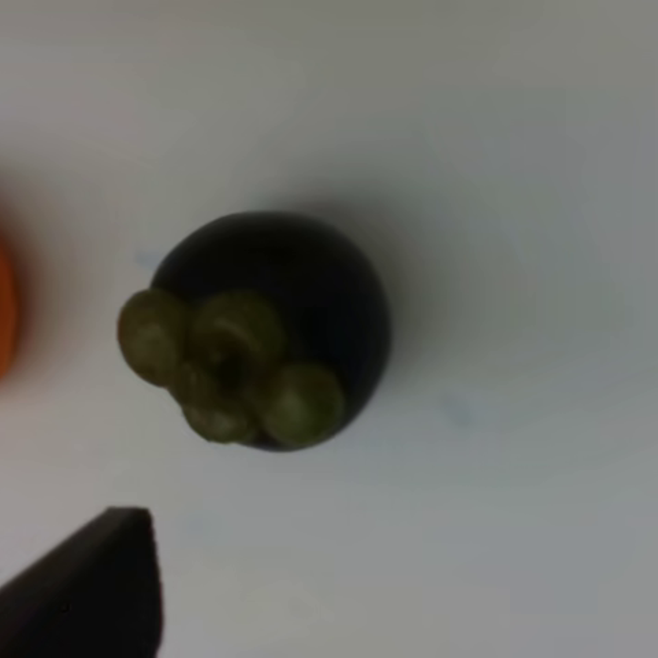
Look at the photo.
Prompt: What forward distance along the gripper's axis separates the fingertips from the mangosteen located at 278,321? [millimeters]
Response: 85 mm

Prompt: My fingers vs the mangosteen located at 278,321: how far apart, left to right? [millimeters]
Response: 35 mm left

